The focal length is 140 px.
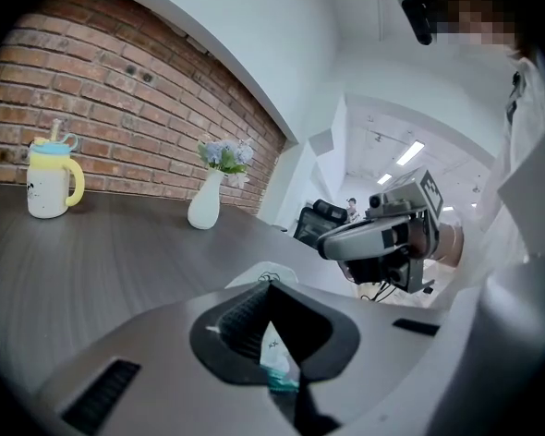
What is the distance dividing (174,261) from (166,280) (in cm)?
5.6

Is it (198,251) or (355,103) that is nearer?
(198,251)

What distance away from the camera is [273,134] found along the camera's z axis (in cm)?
99.4

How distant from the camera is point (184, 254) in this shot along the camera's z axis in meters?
0.28

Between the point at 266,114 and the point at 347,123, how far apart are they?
2.70 m

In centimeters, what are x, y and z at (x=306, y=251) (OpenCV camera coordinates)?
(15.9, 15.9, 64.1)

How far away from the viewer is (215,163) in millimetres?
367

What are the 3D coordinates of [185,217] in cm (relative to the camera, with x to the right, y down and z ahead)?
(-31.5, -0.1, 45.5)

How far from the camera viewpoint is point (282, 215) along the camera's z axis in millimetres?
1302

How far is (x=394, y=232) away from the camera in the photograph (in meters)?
0.12

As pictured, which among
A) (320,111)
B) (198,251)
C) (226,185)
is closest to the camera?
(198,251)

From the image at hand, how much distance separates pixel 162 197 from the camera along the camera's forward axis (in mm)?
522

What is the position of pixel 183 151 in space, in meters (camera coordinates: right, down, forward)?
(-0.396, -0.298, 0.520)

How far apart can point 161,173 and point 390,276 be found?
75.8 cm

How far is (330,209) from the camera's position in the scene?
1.37 metres

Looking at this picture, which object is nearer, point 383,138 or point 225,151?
point 225,151

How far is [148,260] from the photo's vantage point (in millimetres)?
210

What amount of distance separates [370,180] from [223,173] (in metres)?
5.48

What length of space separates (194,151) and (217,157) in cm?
32.9

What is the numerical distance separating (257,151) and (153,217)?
2.604 feet

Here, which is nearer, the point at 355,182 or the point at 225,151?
the point at 225,151

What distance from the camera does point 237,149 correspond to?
0.35 meters

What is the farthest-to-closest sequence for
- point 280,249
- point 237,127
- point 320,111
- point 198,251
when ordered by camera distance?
point 320,111, point 237,127, point 280,249, point 198,251
